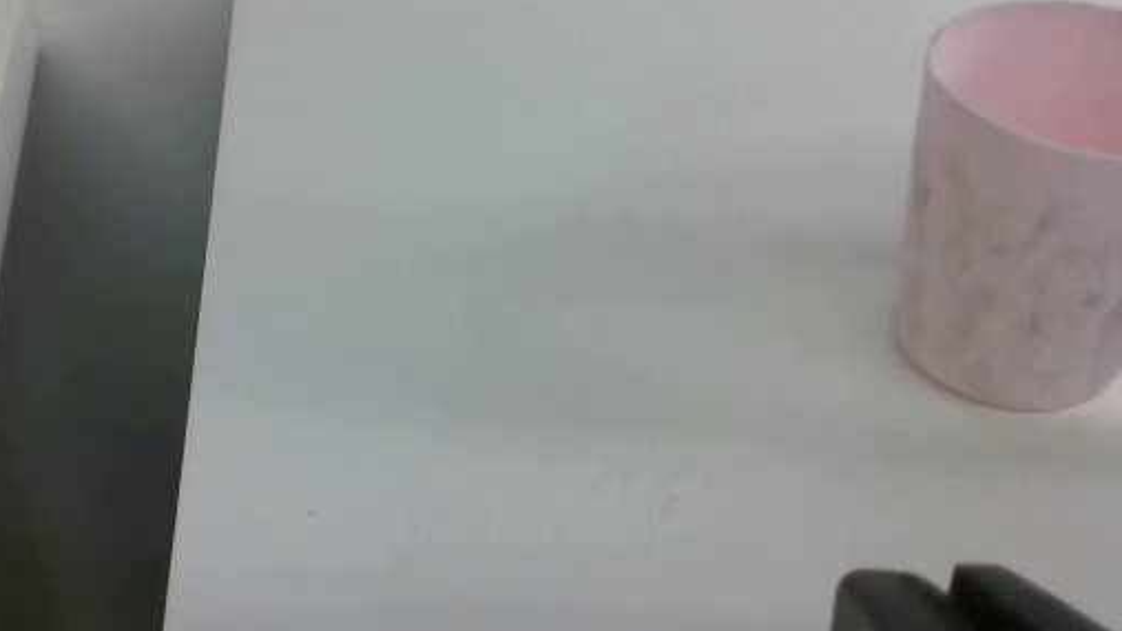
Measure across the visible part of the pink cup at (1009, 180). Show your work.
True size ≈ 10.3 cm
Opposite edges: (1009, 3), (1009, 408)
Apparent size = 408 - 3 = 405 px
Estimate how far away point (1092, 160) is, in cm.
29.1
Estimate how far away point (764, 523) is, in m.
0.324
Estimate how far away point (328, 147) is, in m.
0.460
